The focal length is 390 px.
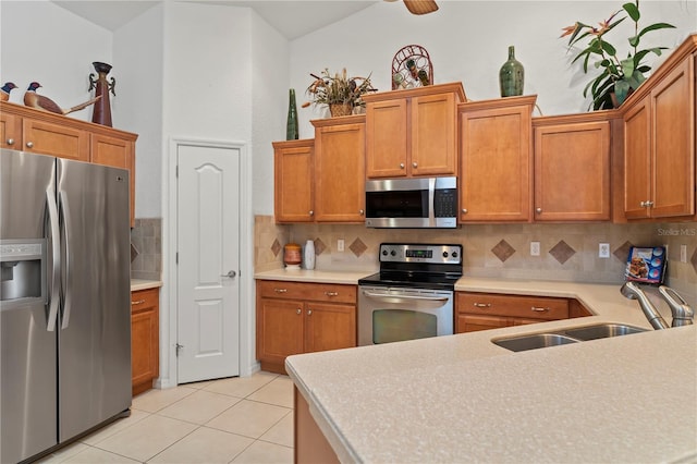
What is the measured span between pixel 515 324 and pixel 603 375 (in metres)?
2.02

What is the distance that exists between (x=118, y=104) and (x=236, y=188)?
1.30 meters

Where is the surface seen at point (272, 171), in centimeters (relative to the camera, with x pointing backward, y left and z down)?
(-375, 73, -58)

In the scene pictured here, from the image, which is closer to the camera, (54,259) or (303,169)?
(54,259)

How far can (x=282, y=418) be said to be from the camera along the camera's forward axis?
2.66 metres

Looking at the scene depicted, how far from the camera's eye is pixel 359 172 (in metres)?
3.36

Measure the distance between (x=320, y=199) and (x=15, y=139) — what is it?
2.14 metres

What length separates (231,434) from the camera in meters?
2.46

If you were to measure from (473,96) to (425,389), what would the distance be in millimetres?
3152

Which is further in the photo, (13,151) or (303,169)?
(303,169)

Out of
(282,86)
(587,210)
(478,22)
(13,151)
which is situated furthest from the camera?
(282,86)

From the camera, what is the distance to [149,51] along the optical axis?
3.29m

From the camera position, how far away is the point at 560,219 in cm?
284

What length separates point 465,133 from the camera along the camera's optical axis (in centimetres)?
301

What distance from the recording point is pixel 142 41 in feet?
11.0

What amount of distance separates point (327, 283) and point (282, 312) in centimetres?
51

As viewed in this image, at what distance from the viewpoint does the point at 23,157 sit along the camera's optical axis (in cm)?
209

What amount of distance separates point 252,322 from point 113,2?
2.89 metres

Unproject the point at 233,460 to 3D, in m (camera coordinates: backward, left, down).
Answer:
(-2.19, 0.64, 1.28)

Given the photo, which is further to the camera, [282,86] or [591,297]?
[282,86]

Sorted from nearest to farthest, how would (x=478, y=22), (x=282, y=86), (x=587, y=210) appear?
(x=587, y=210)
(x=478, y=22)
(x=282, y=86)

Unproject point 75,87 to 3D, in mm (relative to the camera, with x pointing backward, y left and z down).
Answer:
(-3273, 2285, -1209)

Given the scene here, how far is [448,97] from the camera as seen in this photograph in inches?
117
